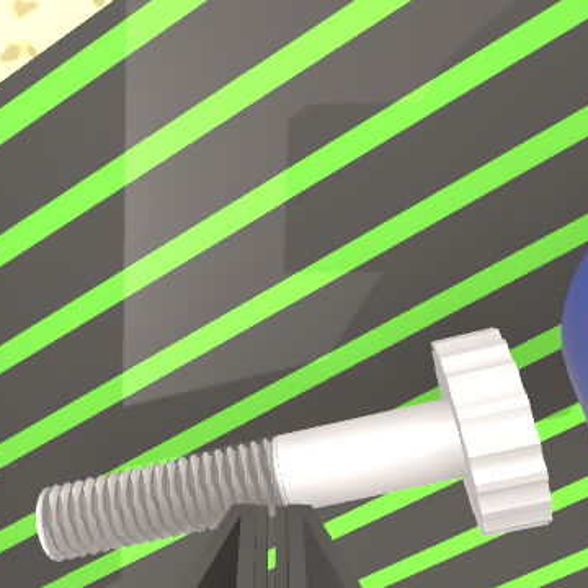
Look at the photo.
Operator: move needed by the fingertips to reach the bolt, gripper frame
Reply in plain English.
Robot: The move is 9 mm right, 11 mm up and 5 mm forward.
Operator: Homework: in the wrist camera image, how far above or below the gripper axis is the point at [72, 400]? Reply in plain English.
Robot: Shift 8 mm up to line up.
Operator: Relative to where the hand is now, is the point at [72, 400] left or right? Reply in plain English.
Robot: Should be left.
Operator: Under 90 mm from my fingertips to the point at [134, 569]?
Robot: Yes.
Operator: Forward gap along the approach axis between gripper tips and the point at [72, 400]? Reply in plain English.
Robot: Roughly 24 mm ahead of the tips.
